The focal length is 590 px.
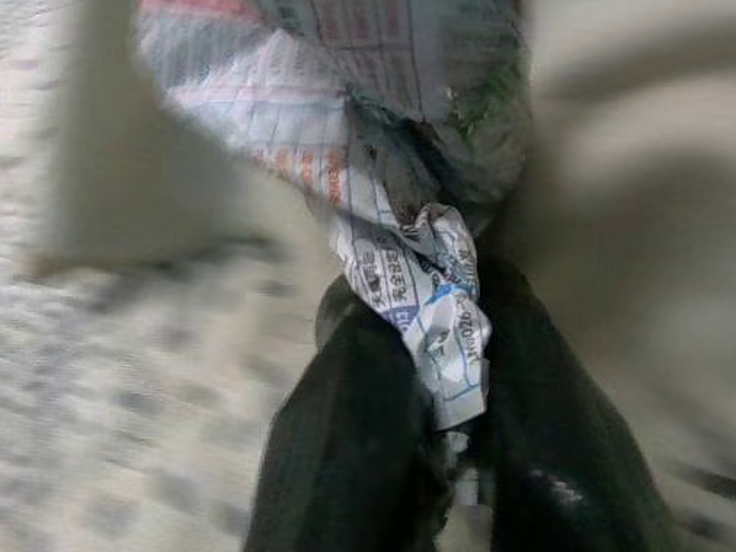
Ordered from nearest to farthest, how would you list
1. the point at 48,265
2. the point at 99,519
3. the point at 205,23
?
the point at 205,23
the point at 99,519
the point at 48,265

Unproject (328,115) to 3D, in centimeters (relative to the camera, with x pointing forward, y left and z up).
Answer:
(6.1, 0.4, 1.7)

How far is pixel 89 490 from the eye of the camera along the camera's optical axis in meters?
0.129

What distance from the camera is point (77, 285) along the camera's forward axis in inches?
6.23

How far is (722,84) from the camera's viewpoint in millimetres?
69

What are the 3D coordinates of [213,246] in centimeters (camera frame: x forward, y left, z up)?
(16.1, 4.2, 0.8)

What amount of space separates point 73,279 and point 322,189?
0.120m

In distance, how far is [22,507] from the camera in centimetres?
12.7

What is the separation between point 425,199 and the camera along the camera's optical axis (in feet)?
0.242

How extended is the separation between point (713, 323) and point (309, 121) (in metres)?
0.058

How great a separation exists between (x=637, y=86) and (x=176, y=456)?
0.115m

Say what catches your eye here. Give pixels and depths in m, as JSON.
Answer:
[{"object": "printed plastic wrapper", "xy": [386, 119], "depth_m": 0.067}]

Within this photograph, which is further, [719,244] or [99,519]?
[99,519]

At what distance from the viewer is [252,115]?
2.41 inches

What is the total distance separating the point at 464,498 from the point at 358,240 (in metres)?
0.032

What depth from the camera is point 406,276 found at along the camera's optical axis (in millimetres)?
70

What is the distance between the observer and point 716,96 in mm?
69

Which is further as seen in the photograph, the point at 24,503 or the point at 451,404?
the point at 24,503
